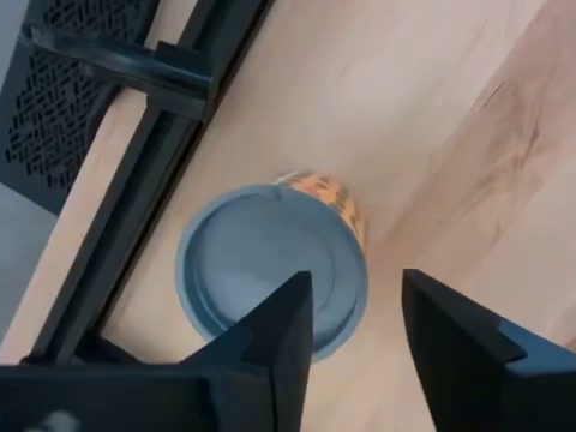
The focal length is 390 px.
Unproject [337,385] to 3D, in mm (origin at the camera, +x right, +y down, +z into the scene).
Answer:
(27, 90, 204)

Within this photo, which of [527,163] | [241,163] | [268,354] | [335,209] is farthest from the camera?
[241,163]

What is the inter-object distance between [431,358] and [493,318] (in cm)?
1.8

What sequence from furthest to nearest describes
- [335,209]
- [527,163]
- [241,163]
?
[241,163] > [527,163] > [335,209]

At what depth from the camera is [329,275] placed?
12.2 centimetres

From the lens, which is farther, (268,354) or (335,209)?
(335,209)

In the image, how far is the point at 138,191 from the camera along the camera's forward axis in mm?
189

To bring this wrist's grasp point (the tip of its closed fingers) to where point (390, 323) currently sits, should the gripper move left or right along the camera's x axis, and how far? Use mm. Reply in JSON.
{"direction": "right", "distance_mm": 32}

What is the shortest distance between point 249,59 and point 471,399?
0.164m

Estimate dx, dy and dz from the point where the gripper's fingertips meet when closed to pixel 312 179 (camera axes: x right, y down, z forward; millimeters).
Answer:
(-8, -36, 60)

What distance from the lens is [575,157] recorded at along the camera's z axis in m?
0.157

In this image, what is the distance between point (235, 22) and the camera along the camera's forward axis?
169mm

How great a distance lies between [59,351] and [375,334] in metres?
0.172

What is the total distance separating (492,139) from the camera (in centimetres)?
16.3

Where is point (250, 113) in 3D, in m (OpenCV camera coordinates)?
(-0.017, -0.048, 0.186)

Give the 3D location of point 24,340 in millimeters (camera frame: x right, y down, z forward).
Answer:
(-147, 70, 229)

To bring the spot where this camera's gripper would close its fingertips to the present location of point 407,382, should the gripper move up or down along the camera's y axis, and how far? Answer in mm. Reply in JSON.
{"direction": "down", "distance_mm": 66}

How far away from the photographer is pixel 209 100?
0.523 feet

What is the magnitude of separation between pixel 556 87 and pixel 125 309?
9.45 inches

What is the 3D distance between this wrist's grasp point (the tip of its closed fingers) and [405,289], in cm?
1.4

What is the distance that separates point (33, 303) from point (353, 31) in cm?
21.8

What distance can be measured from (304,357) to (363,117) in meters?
0.120

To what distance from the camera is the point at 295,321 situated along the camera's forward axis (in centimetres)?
7.6

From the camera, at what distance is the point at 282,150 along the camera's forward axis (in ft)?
0.610

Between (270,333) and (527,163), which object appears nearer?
(270,333)

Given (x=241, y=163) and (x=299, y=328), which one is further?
(x=241, y=163)

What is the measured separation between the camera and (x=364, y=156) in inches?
6.99
